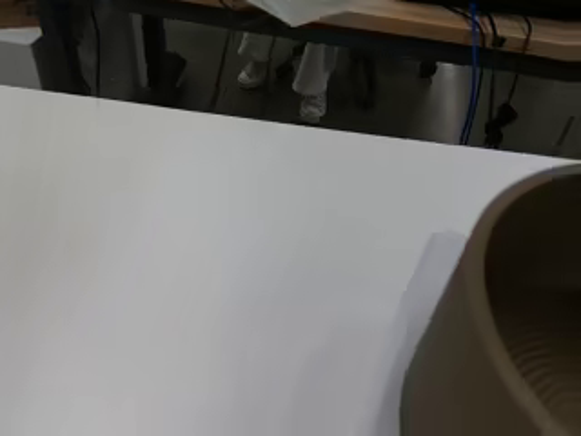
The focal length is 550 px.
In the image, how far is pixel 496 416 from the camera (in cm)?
17.7

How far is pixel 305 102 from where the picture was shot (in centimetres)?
178.1

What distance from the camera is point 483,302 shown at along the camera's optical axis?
7.35 inches

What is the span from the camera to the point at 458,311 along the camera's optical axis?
0.198m

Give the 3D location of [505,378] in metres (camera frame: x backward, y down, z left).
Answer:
(-0.169, 0.049, -0.065)

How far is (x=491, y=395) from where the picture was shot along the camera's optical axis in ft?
0.583

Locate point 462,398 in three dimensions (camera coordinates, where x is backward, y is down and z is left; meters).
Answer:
(-0.198, 0.064, -0.060)

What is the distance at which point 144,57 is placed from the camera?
69.66 inches

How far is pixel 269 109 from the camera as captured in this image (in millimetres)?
1835

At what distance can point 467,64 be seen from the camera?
0.992m

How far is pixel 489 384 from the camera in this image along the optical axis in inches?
6.99
